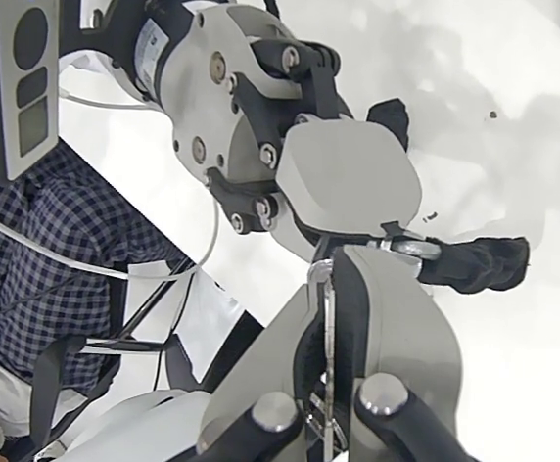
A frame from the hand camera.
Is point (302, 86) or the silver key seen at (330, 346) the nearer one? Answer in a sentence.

Checking point (302, 86) against the silver key seen at (330, 346), the one with less depth is the silver key seen at (330, 346).

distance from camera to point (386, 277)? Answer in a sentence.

In this image, the depth of point (386, 277) is roughly 0.11 m.

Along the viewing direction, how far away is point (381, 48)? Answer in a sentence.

As far as I can tell, point (381, 48) is 0.33 m from the camera.

